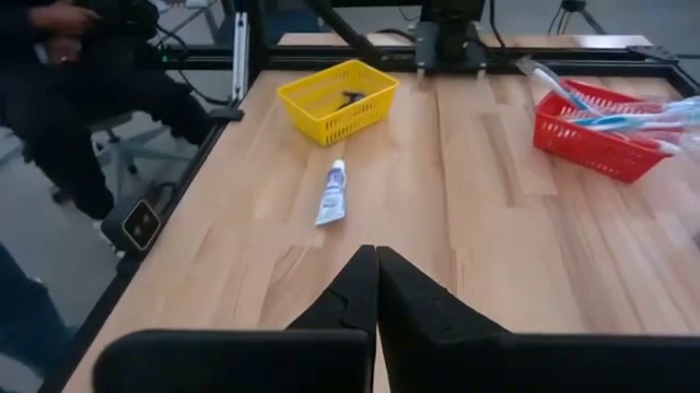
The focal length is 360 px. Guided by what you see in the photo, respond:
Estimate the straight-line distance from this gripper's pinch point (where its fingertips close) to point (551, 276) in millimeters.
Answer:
314

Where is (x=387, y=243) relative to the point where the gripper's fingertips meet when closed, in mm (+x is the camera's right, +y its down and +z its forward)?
(34, 31, 279)

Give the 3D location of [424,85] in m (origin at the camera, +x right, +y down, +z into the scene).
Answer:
(0.138, -0.200, 0.623)

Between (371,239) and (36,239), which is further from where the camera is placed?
(36,239)

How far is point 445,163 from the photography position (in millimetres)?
476

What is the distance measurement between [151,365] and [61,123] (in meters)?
1.29

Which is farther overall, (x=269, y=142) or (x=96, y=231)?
(x=96, y=231)

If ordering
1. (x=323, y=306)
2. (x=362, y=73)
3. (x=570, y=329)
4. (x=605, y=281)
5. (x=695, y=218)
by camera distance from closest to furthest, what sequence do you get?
(x=323, y=306) < (x=570, y=329) < (x=605, y=281) < (x=695, y=218) < (x=362, y=73)

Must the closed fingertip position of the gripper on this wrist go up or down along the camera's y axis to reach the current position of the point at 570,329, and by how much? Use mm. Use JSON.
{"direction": "down", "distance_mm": 98}

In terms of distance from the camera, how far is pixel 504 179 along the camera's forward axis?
1.473ft

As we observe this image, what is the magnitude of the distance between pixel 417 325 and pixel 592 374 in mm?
31

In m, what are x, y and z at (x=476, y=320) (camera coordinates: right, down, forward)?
(0.023, 0.022, 0.062)

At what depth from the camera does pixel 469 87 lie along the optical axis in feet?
2.00

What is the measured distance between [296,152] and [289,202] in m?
0.10

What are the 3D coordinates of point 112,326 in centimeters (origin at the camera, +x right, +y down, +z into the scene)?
(-22.4, 12.2, 33.4)

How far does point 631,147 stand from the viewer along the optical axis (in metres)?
0.40

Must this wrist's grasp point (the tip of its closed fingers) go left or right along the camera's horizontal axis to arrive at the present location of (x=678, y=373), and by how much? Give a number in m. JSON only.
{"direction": "right", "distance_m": 0.023}

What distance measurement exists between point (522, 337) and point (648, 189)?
52.4 cm

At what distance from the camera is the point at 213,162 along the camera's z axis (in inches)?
19.73

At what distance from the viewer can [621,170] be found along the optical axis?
16.83 inches

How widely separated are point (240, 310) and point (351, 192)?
0.19 m

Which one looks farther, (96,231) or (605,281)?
(96,231)

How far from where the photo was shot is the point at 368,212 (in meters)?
0.42

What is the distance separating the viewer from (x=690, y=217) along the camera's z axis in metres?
0.39

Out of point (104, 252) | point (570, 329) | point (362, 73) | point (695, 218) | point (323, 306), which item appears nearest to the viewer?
point (323, 306)

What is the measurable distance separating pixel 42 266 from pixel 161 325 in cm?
148.5

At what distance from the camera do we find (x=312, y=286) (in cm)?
35.5
